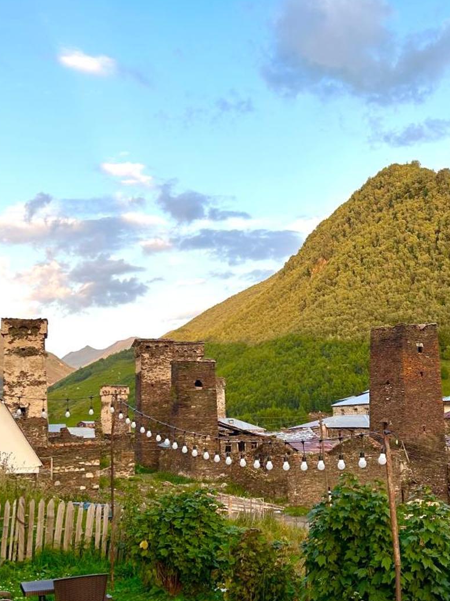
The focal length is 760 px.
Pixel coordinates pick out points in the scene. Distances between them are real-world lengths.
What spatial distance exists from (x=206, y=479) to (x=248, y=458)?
162cm

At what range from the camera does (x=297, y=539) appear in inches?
538

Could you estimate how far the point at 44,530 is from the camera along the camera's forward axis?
40.6ft

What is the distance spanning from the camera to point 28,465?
2057 centimetres

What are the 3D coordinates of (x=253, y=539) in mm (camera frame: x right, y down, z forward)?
(345, 2917, 9100)

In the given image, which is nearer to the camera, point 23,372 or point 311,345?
point 23,372

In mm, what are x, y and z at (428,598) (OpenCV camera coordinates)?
(1920, 2820, 6871)

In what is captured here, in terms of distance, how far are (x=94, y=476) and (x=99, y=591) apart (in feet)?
43.4

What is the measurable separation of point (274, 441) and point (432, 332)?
669 cm

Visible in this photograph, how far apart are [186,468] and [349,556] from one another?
14692mm

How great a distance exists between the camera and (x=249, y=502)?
20793 mm

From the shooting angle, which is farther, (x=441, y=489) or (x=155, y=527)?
(x=441, y=489)

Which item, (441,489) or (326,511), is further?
(441,489)

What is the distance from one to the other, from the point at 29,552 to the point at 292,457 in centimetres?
1146

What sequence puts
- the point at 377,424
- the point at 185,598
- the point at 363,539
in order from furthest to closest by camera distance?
the point at 377,424 → the point at 185,598 → the point at 363,539

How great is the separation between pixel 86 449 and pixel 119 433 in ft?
4.79

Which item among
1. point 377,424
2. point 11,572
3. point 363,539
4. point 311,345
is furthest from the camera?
point 311,345

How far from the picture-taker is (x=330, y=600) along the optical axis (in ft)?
23.9

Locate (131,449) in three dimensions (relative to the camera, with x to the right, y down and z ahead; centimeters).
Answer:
(-275, 444, 2265)

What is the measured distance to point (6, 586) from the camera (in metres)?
10.6

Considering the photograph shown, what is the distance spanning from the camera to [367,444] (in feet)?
75.6

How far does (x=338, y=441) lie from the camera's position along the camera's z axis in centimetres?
2739

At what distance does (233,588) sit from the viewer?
902 cm
